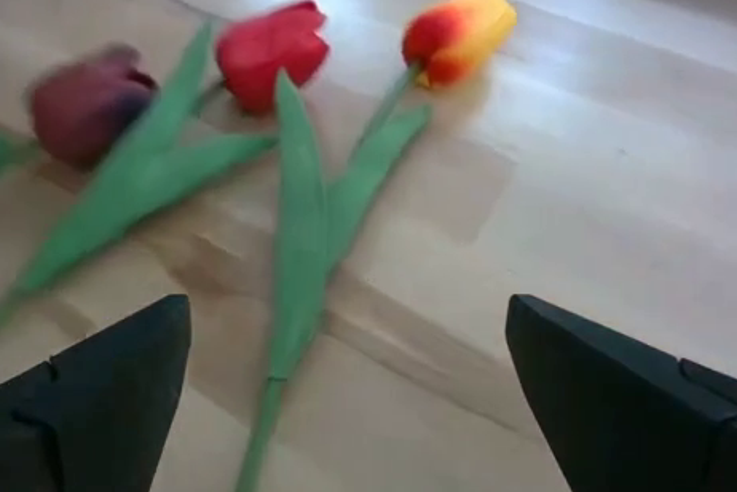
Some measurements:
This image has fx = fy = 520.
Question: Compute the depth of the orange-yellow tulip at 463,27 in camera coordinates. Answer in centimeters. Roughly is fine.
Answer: It's roughly 20cm from the lens.

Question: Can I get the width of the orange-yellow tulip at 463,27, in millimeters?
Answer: About 29mm across.

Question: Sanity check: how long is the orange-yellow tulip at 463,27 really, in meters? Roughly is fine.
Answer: around 0.05m

